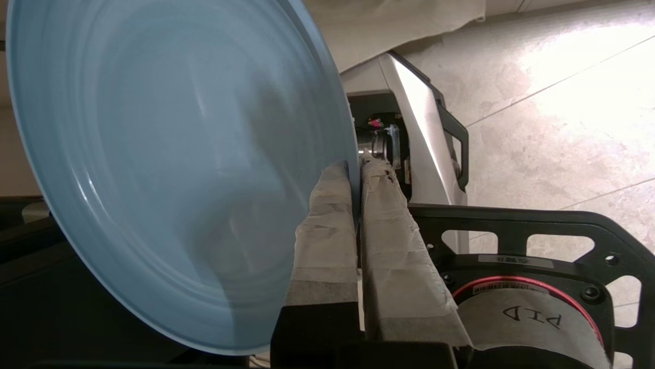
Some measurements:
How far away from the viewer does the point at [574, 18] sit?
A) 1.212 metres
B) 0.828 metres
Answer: B
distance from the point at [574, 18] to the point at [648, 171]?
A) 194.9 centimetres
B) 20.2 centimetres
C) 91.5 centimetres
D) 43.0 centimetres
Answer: D
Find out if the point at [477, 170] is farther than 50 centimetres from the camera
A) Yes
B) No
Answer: A
